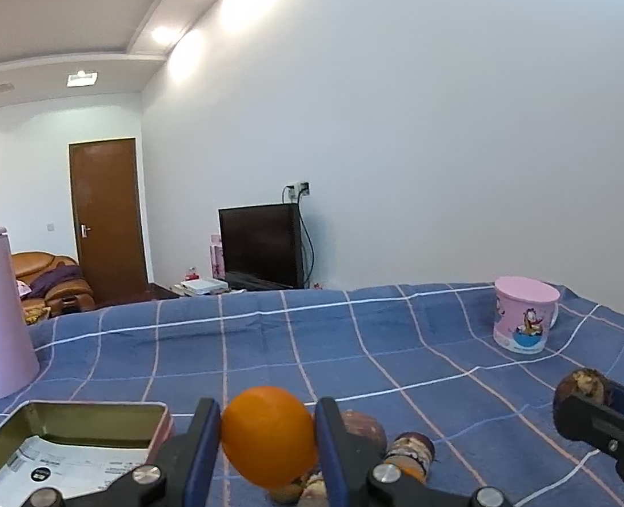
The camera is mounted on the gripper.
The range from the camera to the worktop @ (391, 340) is 17.7 in.
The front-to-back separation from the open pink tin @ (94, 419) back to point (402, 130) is 44.3 in.
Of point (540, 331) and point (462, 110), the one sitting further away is point (462, 110).
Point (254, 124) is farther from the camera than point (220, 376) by 68.2 in.
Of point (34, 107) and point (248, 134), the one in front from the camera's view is point (248, 134).
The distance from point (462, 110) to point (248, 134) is 56.3 in.
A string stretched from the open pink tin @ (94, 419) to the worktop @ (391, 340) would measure 14.4 in.
